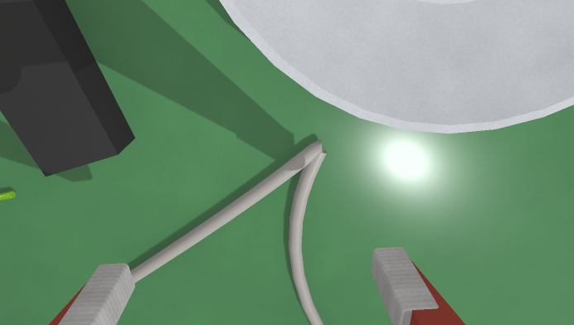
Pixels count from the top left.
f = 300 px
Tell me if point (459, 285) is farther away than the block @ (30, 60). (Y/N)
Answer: Y
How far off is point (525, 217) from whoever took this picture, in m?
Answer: 0.16 metres or so.
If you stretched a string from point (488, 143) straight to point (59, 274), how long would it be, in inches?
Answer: Close to 8 inches.
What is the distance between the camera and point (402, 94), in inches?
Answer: Looks like 4 inches.
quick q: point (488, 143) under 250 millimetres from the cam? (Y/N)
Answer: Y
